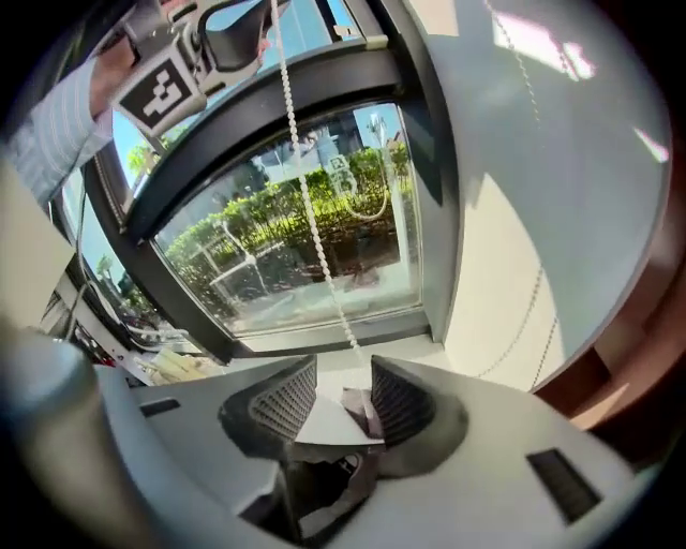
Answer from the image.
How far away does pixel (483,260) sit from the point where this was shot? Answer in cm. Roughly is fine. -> 19 cm
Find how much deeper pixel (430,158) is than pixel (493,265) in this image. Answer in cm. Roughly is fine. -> 3 cm
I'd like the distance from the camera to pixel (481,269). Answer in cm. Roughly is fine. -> 21 cm
